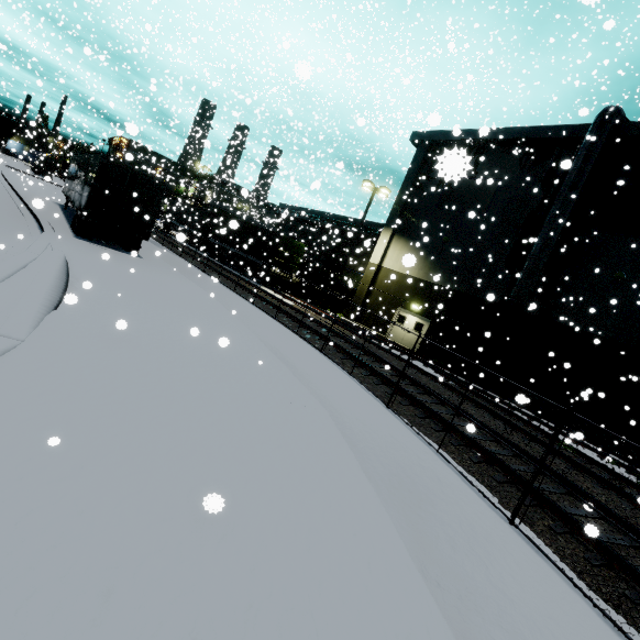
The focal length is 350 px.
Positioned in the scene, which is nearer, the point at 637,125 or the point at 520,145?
the point at 637,125

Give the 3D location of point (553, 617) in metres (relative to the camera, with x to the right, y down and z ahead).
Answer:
(2.66, 3.39, 4.14)

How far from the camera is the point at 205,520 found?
314cm

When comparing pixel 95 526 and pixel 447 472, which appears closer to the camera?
pixel 95 526

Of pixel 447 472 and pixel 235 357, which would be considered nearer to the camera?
pixel 447 472

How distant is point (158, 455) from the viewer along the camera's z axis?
3707 mm

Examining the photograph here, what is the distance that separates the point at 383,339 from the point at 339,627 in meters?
20.0

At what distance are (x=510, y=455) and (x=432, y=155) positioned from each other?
24657 mm

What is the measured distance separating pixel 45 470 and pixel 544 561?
644 centimetres

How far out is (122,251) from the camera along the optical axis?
16.1 m

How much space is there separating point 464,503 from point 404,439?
1892 mm

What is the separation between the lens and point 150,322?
25.6 feet

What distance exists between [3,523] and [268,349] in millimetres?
8206

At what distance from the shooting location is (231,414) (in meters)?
5.24

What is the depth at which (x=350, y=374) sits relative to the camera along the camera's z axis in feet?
36.5

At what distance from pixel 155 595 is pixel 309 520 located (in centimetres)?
170

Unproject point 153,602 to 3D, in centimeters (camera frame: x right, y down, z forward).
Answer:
(-111, 187, 233)

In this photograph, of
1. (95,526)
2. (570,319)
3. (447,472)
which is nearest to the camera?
(95,526)

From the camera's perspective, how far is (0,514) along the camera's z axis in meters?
2.45

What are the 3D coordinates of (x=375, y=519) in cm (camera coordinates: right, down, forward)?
(65, 235, 419)

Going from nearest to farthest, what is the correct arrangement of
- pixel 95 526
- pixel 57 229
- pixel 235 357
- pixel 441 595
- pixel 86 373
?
1. pixel 95 526
2. pixel 441 595
3. pixel 86 373
4. pixel 235 357
5. pixel 57 229

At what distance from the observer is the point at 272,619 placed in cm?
255

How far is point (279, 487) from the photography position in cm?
404
